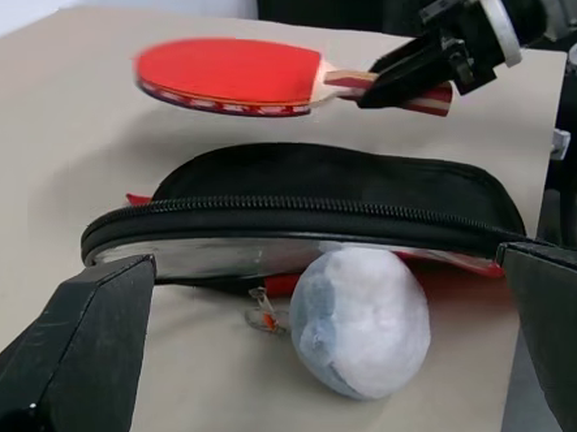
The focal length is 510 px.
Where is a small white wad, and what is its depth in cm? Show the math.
Location: (360, 323)
Endpoints: (307, 268), (415, 375)
Size in the image = √((415 - 307)² + (375 - 268)²) = 152 px
Real size ≈ 6.8 cm
Distance = focal length × real size / size in the image = 510 × 6.8 / 152 = 22.8 cm
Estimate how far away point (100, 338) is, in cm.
7.6
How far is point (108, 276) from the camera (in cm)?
8.4
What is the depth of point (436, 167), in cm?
39.3
